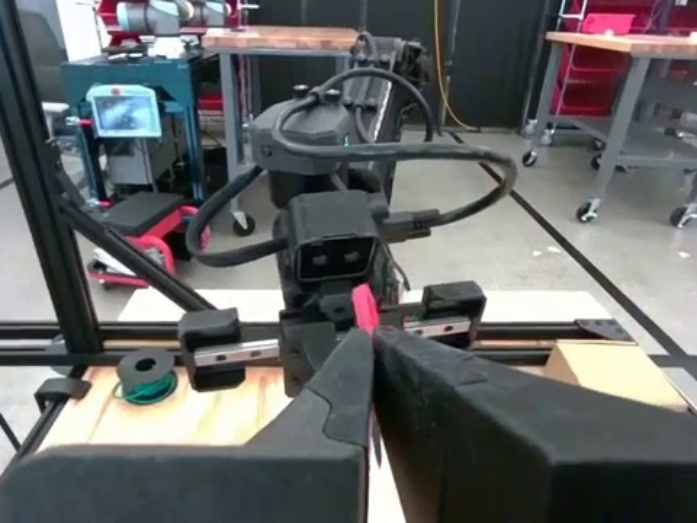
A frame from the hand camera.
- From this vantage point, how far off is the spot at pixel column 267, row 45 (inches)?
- 83.7 in.
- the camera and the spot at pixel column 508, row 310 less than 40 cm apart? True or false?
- False.
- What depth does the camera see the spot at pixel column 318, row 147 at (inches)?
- 11.2 in.
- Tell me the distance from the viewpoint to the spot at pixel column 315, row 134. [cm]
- 28.7 cm.
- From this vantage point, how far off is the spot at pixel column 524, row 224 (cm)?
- 286.6 cm.
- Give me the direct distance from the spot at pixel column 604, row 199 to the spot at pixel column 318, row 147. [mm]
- 3453 mm.
